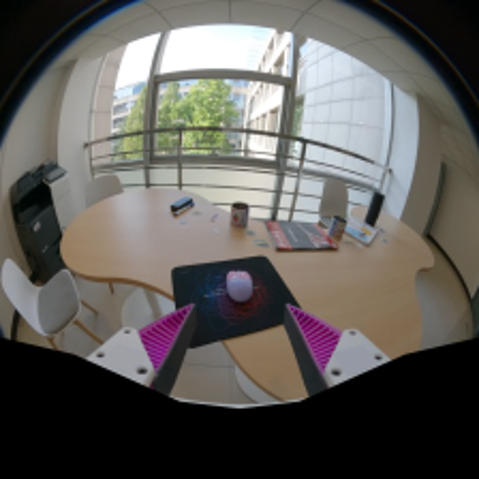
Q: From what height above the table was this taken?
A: It's 14.6 inches up.
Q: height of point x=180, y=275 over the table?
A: It's 0.0 inches up.
